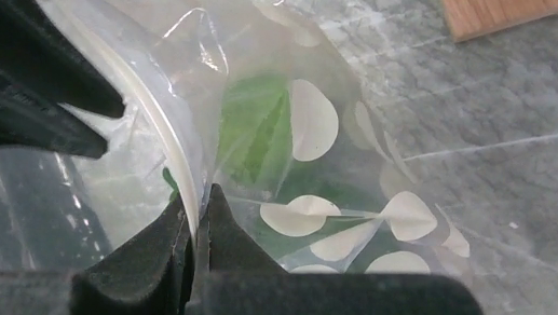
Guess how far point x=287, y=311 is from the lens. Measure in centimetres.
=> 3.3 cm or so.
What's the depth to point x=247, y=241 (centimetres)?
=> It's 9.4 cm away.
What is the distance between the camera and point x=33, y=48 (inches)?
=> 5.6 in or so.
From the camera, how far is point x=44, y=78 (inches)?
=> Estimated at 6.0 in.
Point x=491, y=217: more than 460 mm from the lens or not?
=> no
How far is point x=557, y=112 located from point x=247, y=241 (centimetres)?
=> About 27.1 cm.
